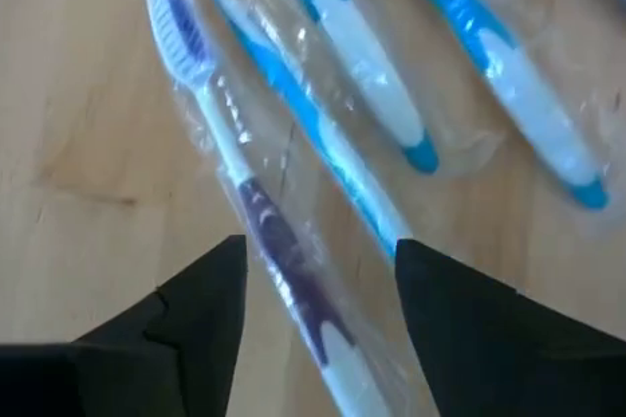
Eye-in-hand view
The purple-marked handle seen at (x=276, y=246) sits 2.4 cm from the gripper's fingertips.
